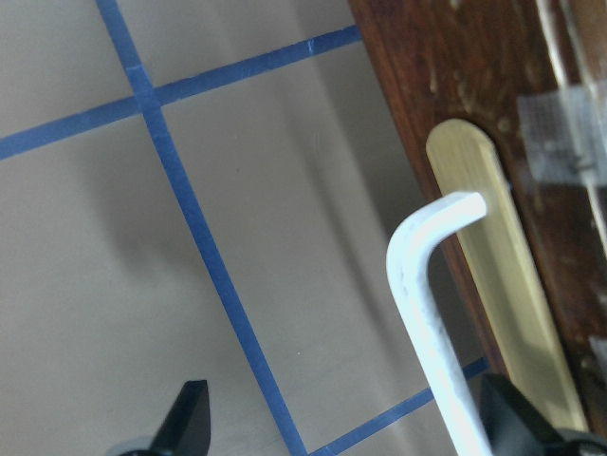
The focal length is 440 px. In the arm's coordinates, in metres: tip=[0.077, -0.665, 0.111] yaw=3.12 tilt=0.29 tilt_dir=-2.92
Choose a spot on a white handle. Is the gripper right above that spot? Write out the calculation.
White handle: pixel (426, 313)
Going straight down, the gripper lands at: (275, 317)
Offset right in the picture ≈ 0.022 m
Offset up in the picture ≈ 0.029 m
Picture right, in the arm's axes = (cos(yaw), sin(yaw)) = (cos(3.12), sin(3.12)) = (-1.000, 0.022)
Picture up, in the arm's axes = (-sin(yaw), cos(yaw)) = (-0.022, -1.000)
Move = offset right · picture right + offset up · picture up = 0.022 · (-1.000, 0.022) + 0.029 · (-0.022, -1.000) = (-0.023, -0.029) m
New position = tip + move = (0.077, -0.665) + (-0.023, -0.029) = (0.054, -0.694) m
Length of the move = √((-0.023)² + (-0.029)²) = 0.037 m
Lined up (within 0.02 m)? 0.037 ≥ 0.02, so no
